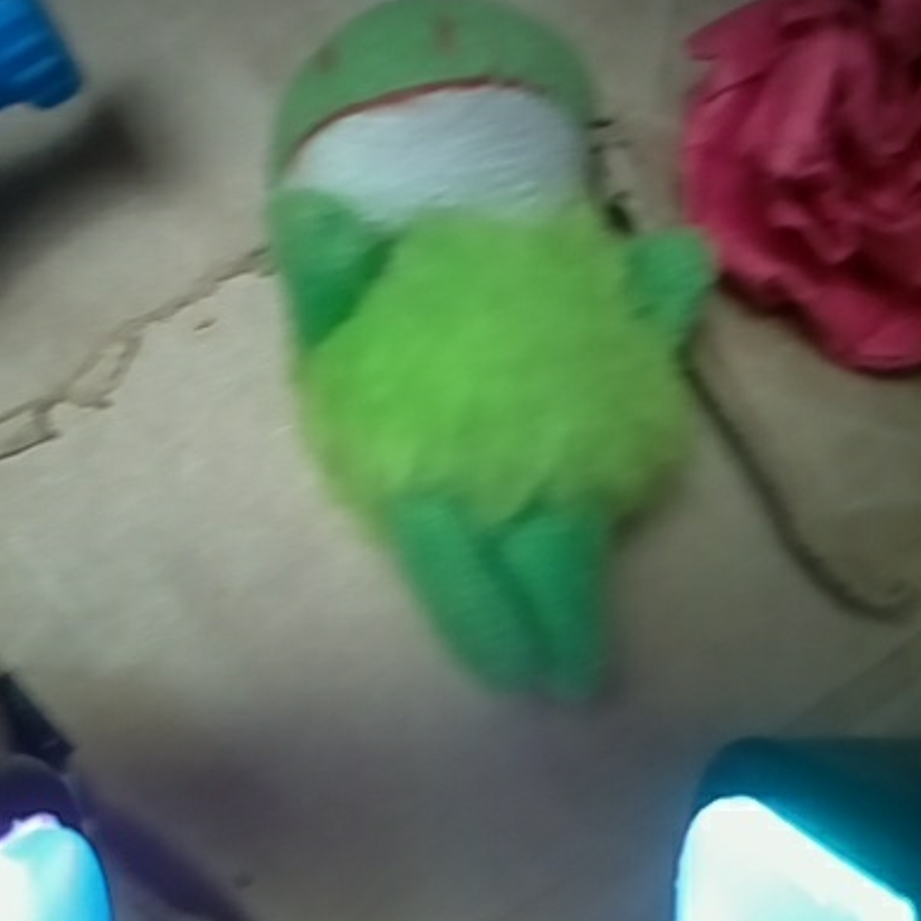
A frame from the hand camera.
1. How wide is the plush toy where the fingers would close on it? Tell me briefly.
Just about 4.2 cm.
